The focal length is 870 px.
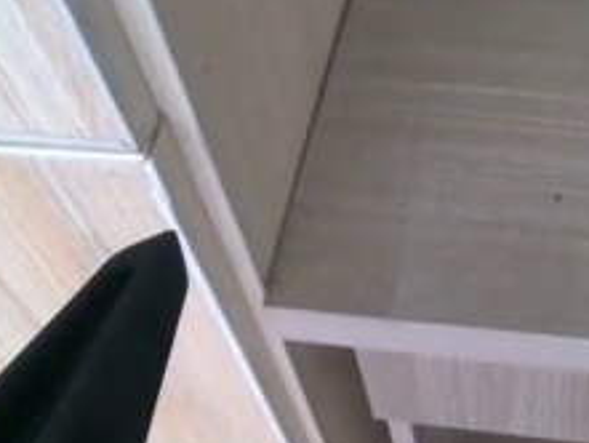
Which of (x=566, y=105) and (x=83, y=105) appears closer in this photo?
(x=83, y=105)

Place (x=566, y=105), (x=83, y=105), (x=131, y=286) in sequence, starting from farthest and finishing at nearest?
1. (x=566, y=105)
2. (x=83, y=105)
3. (x=131, y=286)

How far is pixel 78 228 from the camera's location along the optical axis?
0.301 metres

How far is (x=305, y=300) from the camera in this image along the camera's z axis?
348mm

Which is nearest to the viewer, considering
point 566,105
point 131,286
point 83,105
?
point 131,286

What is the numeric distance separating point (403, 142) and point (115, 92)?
0.169m

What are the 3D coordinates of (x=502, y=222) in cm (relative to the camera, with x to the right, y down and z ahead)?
(8.6, 0.1, 35.2)

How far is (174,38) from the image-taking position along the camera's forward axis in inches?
9.93

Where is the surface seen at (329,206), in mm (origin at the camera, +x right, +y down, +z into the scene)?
(15, -6, 371)

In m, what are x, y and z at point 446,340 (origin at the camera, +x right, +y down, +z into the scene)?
(0.060, 0.047, 0.336)

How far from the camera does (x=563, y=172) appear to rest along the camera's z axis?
1.185 ft

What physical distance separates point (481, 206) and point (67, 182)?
16.5 cm

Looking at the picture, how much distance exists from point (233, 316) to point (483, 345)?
0.322 feet

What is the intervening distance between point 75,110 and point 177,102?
1.16 inches

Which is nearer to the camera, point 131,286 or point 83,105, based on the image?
point 131,286

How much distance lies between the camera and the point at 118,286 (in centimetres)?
11.6

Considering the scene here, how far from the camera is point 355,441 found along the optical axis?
21.04 inches

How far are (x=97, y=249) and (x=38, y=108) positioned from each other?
7.0 centimetres

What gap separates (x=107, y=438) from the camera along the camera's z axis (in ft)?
0.341

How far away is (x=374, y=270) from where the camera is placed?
349 millimetres

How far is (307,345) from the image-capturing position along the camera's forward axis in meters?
0.402

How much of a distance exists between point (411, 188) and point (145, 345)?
26.4cm
